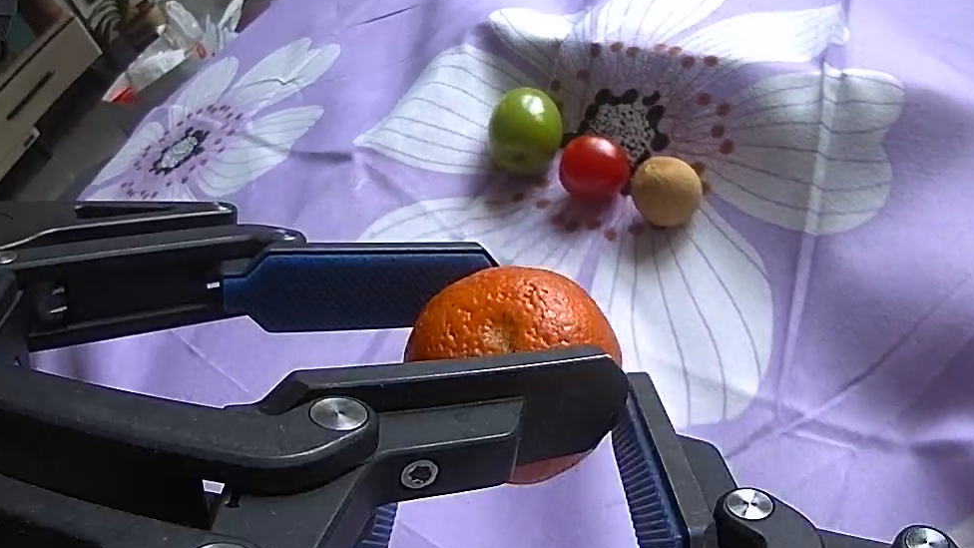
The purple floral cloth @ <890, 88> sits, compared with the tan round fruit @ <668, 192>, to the right in the photo.
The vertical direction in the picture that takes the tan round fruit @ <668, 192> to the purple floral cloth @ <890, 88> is up.
